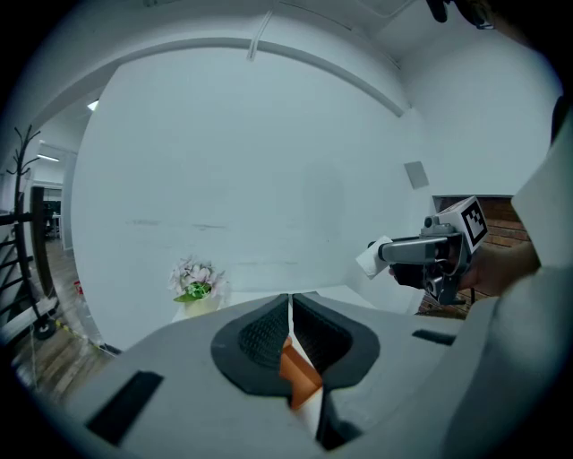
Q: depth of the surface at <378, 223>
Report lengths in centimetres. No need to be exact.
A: Its depth is about 78 cm.
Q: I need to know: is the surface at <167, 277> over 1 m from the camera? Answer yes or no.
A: no
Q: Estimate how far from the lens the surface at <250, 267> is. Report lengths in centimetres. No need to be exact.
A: I'd estimate 58 cm.
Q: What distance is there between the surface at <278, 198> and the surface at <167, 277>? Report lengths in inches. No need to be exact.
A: I get 25 in.
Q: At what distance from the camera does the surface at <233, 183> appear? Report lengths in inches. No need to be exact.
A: Around 21 in.
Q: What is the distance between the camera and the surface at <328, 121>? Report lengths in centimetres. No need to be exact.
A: It's roughly 62 cm from the lens.
